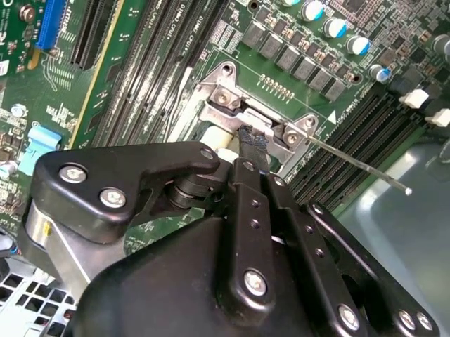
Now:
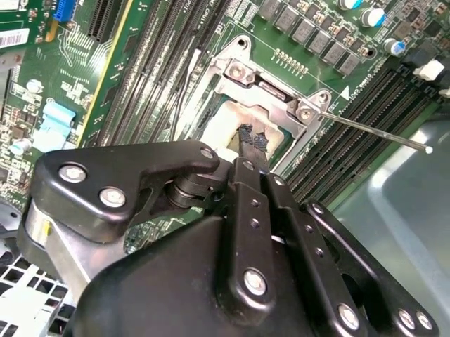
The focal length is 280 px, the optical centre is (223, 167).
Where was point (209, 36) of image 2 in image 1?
[193, 62]
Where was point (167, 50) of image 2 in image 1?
[152, 75]
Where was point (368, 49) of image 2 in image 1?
[353, 75]
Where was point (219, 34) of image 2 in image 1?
[204, 60]
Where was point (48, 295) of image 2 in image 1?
[38, 313]
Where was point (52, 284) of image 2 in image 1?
[42, 302]
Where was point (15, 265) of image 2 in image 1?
[4, 283]
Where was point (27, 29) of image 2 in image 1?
[7, 61]
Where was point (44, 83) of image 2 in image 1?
[29, 107]
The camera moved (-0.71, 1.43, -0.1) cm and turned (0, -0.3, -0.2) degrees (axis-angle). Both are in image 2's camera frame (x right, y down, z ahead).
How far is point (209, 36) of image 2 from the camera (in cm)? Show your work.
In image 1: (193, 62)
Lens distortion: small
Without the rotation = (193, 62) rotated by (0, 0.3, 0.2) degrees = (195, 62)
Parallax in y = 62 − 36 = 26 px
Pixels from centre = 62 − 167 = -105 px
Depth = (focal length × move down − pixels from centre × move ahead) ÷ parallax = (280 × 1.43 − (-105) × (-0.1)) ÷ 26 = (400.4 − 10.5) ÷ 26 = 389.9 ÷ 26 = 15.0 cm
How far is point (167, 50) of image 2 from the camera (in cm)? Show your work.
In image 1: (152, 75)
Lens distortion: small
Without the rotation = (152, 75) rotated by (0, 0.3, 0.2) degrees = (154, 75)
Parallax in y = 75 − 50 = 25 px
Pixels from centre = 75 − 167 = -92 px
Depth = (focal length × move down − pixels from centre × move ahead) ÷ parallax = (280 × 1.43 − (-92) × (-0.1)) ÷ 25 = (400.4 − 9.2) ÷ 25 = 391.2 ÷ 25 = 15.6 cm
